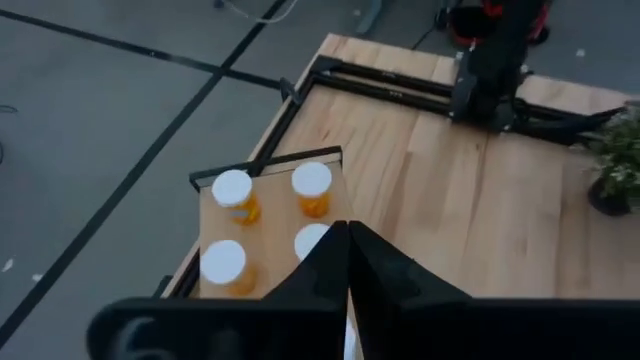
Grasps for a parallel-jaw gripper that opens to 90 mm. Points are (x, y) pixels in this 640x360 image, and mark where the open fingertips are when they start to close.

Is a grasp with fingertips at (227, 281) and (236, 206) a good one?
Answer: No

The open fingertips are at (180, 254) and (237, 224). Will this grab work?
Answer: No

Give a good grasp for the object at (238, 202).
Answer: [[213, 212], [263, 186]]

